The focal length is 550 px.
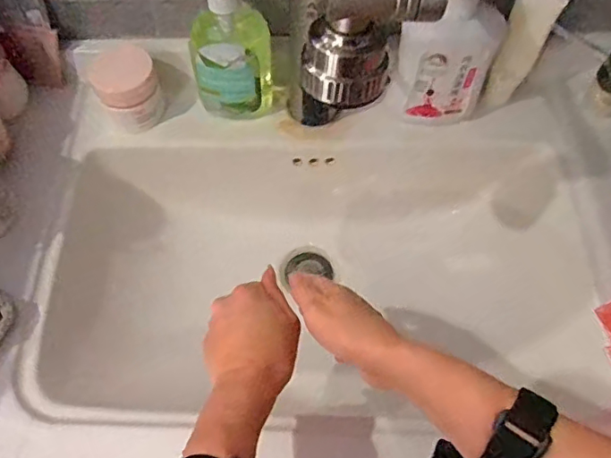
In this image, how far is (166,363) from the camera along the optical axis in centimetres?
62.3

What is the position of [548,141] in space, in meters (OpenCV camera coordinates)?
(0.267, -0.095, 0.635)

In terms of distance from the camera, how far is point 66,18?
612 millimetres

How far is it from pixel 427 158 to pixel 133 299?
381mm

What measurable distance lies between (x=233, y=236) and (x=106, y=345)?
0.202m

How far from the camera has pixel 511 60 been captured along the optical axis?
614mm

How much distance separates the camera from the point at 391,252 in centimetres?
69.7

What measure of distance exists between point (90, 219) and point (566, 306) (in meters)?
0.516

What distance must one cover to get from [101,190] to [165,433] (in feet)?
0.998

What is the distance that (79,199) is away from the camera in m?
0.606

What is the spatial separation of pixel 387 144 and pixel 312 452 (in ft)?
1.197

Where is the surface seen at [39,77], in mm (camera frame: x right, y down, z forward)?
(-312, -178, 624)

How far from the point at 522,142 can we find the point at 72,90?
526mm

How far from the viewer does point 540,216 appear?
24.47 inches

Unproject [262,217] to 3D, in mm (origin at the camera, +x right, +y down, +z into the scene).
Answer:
(-55, -14, 690)

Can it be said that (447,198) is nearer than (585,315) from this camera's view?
No

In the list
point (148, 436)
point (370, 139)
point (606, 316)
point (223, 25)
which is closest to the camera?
point (148, 436)

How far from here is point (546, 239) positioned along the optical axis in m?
0.609

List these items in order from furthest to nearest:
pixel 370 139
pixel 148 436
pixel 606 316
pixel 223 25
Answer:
pixel 370 139 > pixel 223 25 > pixel 606 316 > pixel 148 436

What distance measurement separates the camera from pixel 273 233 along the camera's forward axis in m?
0.695

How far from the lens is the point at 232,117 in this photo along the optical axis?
639 millimetres

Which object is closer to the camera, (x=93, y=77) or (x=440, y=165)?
(x=93, y=77)
